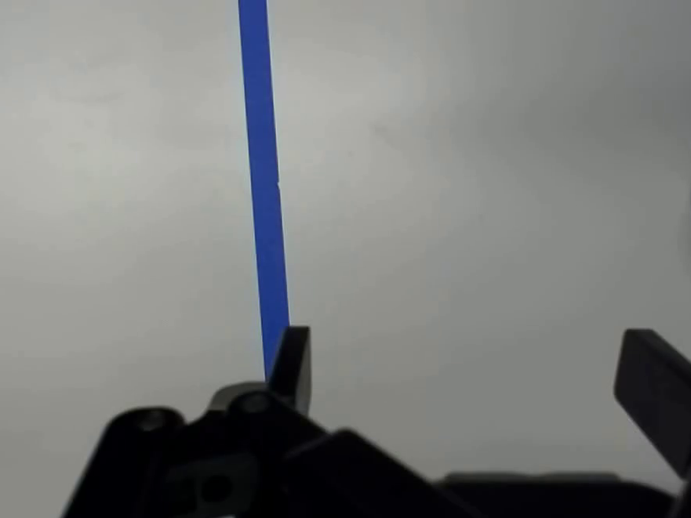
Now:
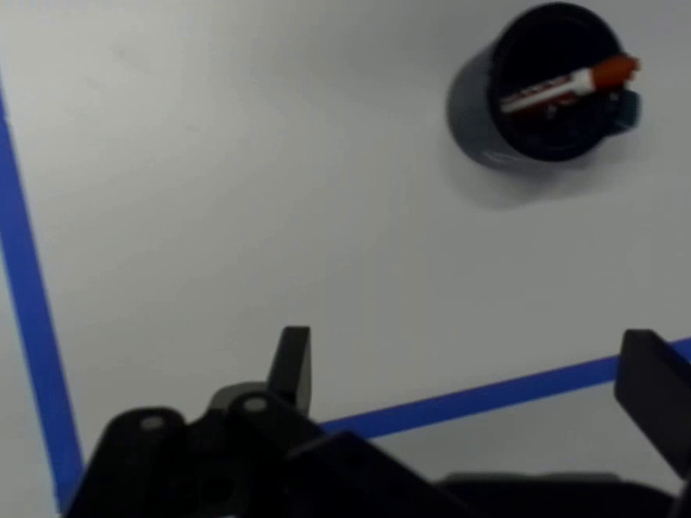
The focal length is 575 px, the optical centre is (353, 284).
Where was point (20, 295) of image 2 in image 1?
[264, 334]
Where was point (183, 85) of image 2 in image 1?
[430, 159]
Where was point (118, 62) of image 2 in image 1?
[375, 137]
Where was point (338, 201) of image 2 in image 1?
[566, 278]
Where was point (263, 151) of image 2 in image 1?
[496, 224]
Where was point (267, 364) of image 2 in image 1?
[475, 431]
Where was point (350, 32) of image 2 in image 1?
[597, 115]
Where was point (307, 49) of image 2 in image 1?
[552, 130]
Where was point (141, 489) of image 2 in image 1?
on the gripper
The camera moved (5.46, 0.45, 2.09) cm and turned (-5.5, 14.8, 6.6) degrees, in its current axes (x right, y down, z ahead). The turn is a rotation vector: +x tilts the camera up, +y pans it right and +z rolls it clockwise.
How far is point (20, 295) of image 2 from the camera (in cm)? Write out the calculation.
Same point in image 1: (264, 334)
Lens distortion: small
Corrected for the turn = (264, 334) rotated by (5.5, -14.8, -6.6) degrees = (107, 300)
Disparity in x = 107 - 20 = 87 px
Pixels from centre = 107 - 353 = -246 px
Depth = (focal length * move right - pixels from centre * move ahead) / disparity = (575 * 5.46 - (-246) * 2.09) / 87 = (3139.5 - (-514.14)) / 87 = 3653.64 / 87 = 42.0 cm
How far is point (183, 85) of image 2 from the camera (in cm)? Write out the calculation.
Same point in image 1: (430, 159)
Lens distortion: small
Corrected for the turn = (430, 159) rotated by (5.5, -14.8, -6.6) degrees = (262, 100)
Disparity in x = 262 - 183 = 79 px
Pixels from centre = 262 - 353 = -91 px
Depth = (focal length * move right - pixels from centre * move ahead) / disparity = (575 * 5.46 - (-91) * 2.09) / 79 = (3139.5 - (-190.19)) / 79 = 3329.69 / 79 = 42.1 cm
